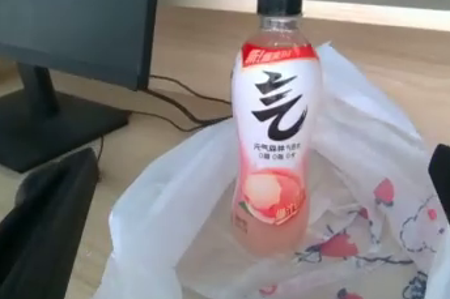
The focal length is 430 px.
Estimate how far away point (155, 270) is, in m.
0.255
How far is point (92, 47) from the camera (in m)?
0.368
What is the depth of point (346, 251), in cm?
31.8
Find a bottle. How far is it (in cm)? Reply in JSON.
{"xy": [277, 73], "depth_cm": 26.8}
